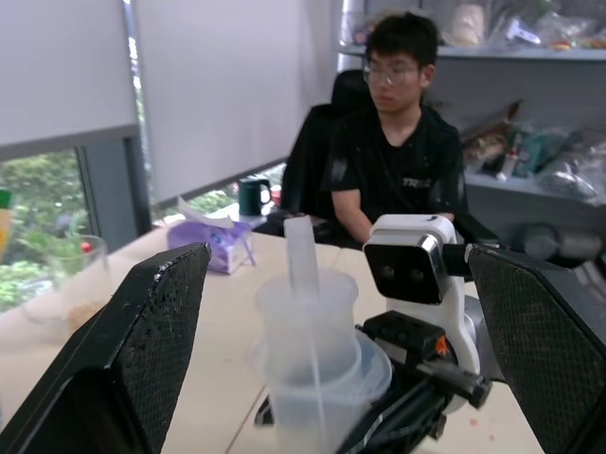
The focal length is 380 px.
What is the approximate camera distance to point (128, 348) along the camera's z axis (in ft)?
0.20

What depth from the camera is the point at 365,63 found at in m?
1.02

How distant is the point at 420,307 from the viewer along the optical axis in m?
0.22

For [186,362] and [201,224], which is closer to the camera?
[186,362]

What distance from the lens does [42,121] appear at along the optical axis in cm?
76.1

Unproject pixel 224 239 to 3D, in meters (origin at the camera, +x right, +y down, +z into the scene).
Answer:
(-0.128, 0.017, 0.623)

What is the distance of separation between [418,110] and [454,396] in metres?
0.99

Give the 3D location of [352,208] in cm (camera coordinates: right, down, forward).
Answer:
(15.0, -6.2, 111.5)

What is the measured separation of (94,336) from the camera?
61 millimetres

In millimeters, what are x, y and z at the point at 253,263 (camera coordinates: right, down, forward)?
(-86, 60, 661)

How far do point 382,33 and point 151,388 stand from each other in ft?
3.45

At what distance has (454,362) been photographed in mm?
213

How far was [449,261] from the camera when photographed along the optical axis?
0.647 feet

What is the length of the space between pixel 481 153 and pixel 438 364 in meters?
1.49

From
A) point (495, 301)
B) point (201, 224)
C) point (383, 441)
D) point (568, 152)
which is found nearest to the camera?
point (495, 301)

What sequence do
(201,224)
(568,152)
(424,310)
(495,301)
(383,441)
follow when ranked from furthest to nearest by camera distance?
(568,152) → (201,224) → (424,310) → (383,441) → (495,301)

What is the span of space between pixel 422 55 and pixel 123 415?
1.06 metres

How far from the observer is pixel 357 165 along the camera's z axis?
3.646 feet

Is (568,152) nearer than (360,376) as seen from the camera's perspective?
No

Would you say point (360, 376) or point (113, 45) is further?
point (113, 45)

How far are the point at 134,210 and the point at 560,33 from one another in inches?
59.64

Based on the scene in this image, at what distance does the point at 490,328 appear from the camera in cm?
9.3
